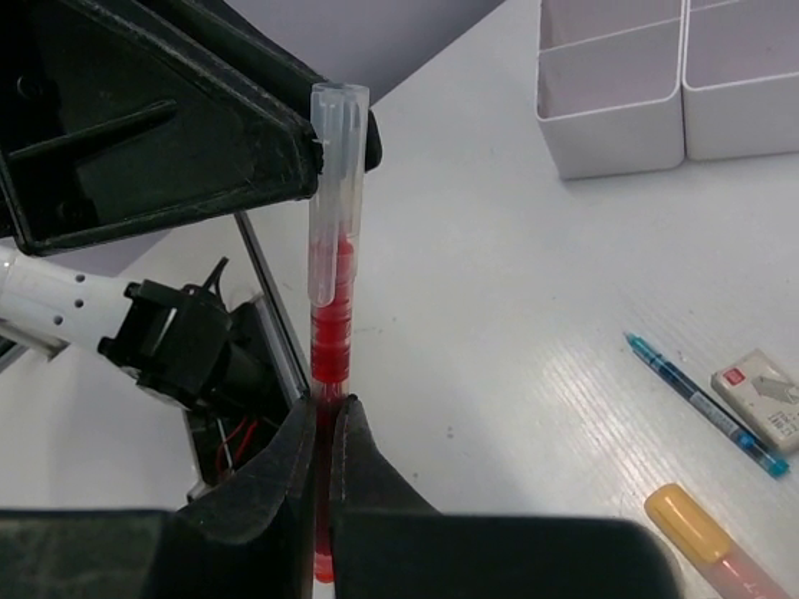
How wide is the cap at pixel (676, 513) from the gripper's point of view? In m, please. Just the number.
0.024

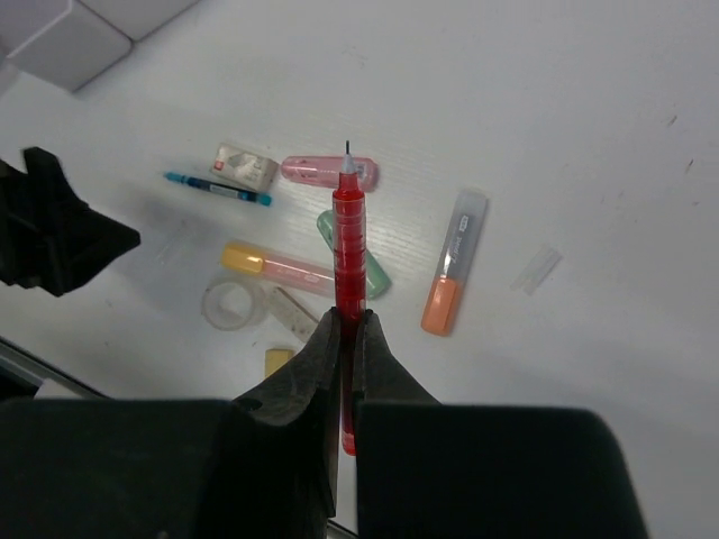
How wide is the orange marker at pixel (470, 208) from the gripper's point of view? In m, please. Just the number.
0.024

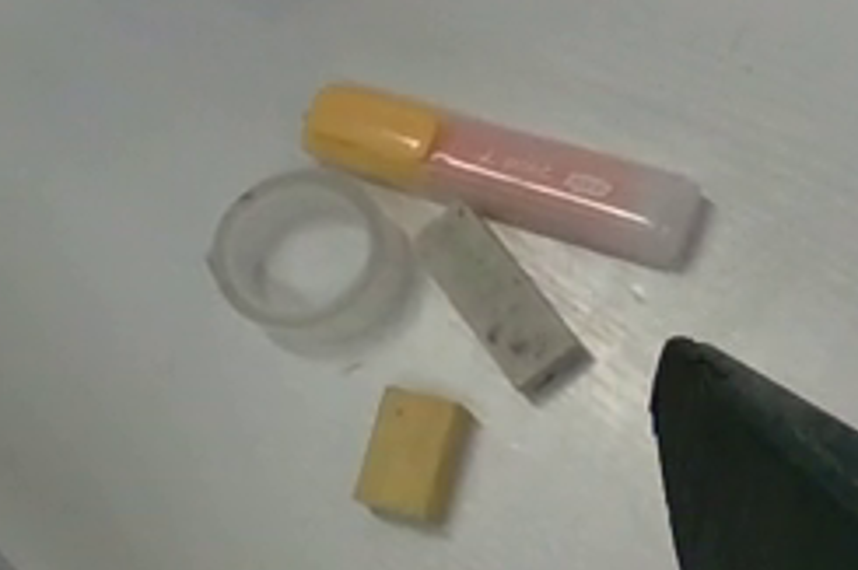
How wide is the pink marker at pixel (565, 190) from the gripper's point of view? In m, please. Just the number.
0.024

